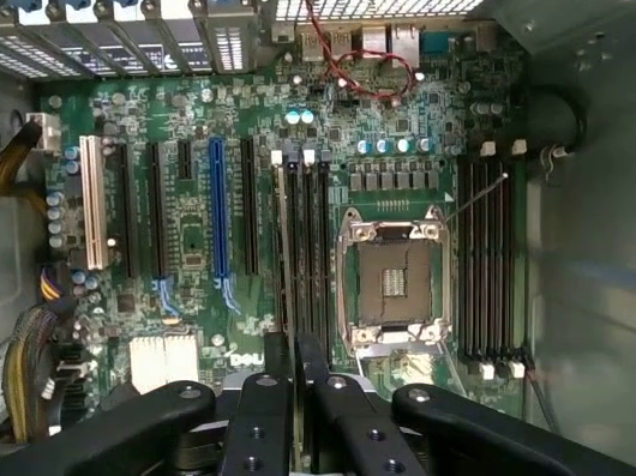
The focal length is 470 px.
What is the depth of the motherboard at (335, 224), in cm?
31.8
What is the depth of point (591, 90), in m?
0.256
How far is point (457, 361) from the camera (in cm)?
32.7
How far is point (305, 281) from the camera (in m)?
0.321
